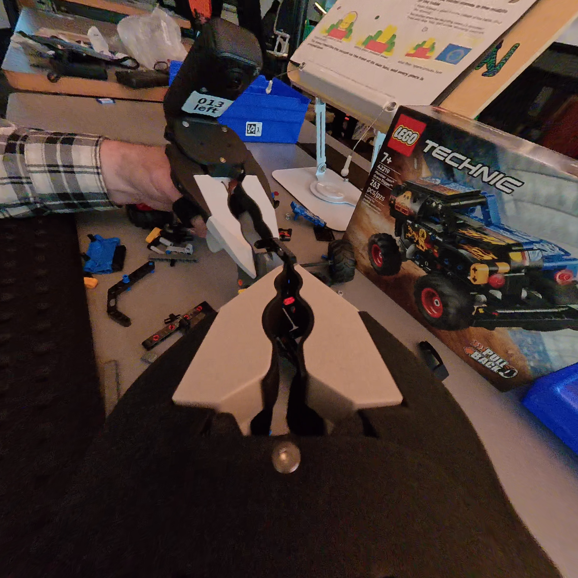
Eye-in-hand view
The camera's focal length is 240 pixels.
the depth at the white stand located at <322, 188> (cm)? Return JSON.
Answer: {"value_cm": 48.8}
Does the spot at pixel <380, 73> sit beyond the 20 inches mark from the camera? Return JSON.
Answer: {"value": false}
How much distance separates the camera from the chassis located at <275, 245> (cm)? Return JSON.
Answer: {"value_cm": 19.9}
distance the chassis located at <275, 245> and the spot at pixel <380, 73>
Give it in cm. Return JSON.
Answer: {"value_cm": 32.2}
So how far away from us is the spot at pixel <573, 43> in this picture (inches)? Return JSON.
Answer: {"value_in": 34.3}
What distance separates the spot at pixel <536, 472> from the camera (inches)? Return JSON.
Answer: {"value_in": 8.5}
